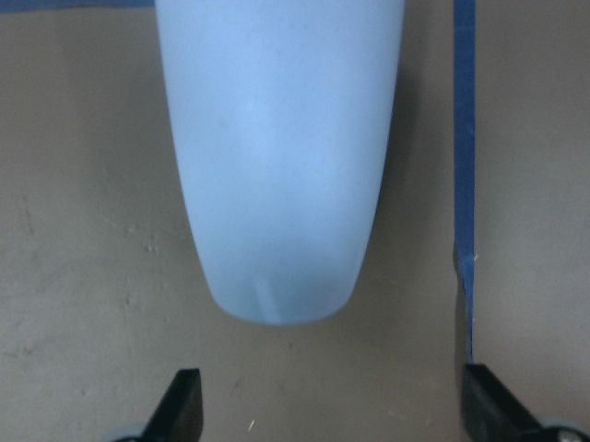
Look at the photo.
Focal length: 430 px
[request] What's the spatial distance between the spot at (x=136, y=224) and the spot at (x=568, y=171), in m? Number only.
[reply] 0.201
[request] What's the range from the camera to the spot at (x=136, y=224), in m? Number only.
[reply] 0.185
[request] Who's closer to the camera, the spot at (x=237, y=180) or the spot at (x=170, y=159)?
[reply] spot at (x=237, y=180)
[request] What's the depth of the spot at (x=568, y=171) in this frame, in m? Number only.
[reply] 0.203
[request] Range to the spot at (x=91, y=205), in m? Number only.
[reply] 0.181
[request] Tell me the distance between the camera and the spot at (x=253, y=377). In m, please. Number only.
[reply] 0.204
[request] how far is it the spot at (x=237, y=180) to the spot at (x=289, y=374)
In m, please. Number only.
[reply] 0.119
